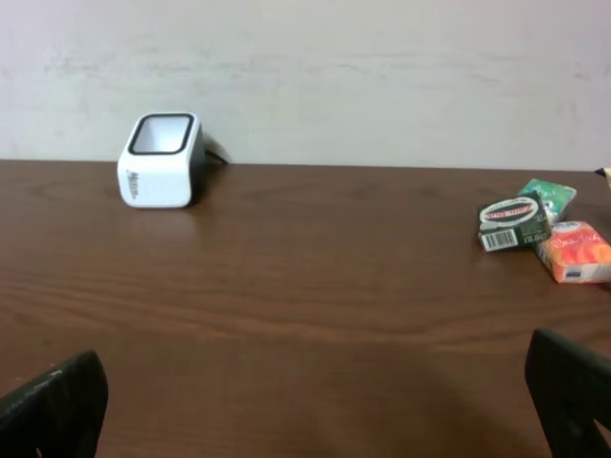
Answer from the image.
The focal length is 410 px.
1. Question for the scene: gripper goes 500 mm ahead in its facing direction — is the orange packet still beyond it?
no
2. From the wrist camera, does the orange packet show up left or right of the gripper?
right
